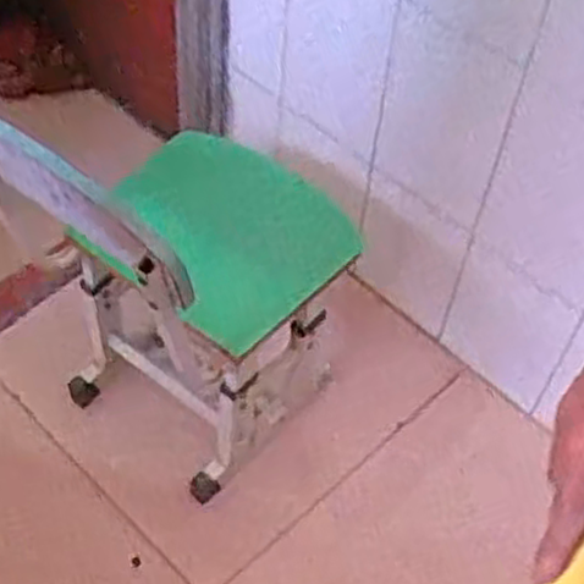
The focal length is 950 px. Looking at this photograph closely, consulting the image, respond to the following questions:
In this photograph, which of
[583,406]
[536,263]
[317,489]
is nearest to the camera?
[583,406]

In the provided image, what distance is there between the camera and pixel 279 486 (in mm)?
1464

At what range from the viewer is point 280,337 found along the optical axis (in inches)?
50.49

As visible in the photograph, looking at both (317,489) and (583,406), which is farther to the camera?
(317,489)

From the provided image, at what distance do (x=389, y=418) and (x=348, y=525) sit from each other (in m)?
0.18

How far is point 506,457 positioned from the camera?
1.47m

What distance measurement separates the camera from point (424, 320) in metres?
1.69

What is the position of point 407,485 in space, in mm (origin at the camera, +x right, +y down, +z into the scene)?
(176, 295, 1446)

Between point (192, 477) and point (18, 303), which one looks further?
point (18, 303)

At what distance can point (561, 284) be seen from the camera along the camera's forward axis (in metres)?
1.33

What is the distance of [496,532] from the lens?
55.65 inches

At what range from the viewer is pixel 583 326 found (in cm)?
137.6

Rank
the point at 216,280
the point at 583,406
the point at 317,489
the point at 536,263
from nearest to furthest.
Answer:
1. the point at 583,406
2. the point at 216,280
3. the point at 536,263
4. the point at 317,489

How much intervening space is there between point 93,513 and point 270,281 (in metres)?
0.51

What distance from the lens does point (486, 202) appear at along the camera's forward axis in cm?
133.9

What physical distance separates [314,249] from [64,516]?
58.8 cm

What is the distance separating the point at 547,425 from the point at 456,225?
14.09 inches

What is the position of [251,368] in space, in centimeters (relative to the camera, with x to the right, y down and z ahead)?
(-5.4, 10.1, 124.9)

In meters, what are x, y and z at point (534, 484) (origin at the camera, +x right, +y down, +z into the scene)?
(0.370, 0.295, 1.466)

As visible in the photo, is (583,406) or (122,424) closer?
(583,406)

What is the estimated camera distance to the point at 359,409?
1.50 metres

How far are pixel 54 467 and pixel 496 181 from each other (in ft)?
2.53

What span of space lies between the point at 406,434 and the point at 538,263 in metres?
0.34
